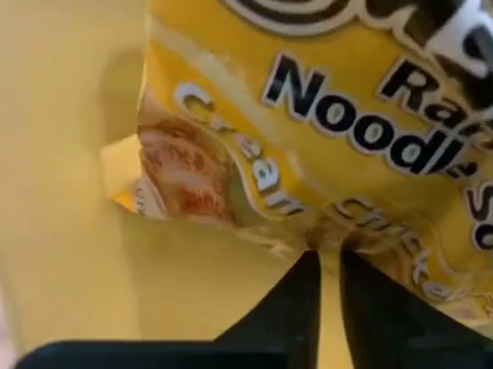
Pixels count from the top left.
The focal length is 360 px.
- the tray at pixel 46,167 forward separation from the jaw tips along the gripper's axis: 1.0in
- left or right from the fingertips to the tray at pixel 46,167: left
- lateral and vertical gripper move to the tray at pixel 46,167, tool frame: left 3.9in, then up 0.9in
